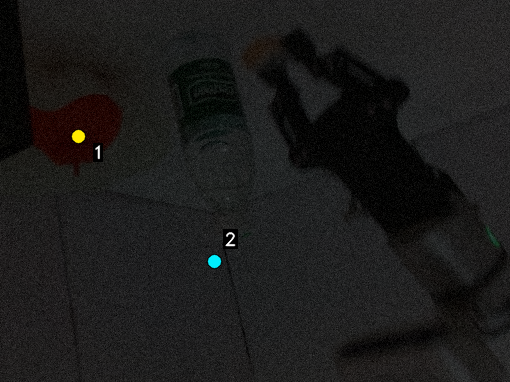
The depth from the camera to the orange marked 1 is 44.7 cm.
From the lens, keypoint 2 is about 99.2 cm away.
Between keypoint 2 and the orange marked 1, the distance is 58.1 cm.
